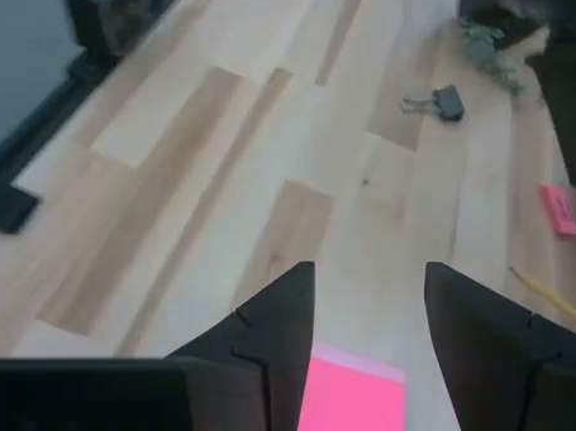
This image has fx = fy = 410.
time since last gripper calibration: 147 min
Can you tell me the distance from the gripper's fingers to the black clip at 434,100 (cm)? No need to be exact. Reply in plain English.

The black clip at 434,100 is 31 cm away.

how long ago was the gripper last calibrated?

The gripper was last calibrated 147 minutes ago.

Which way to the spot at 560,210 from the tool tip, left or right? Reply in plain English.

My answer: right.

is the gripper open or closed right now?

open, with a wide gap

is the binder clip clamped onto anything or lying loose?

It's lying loose on the wooden surface.

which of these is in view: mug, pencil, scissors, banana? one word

pencil

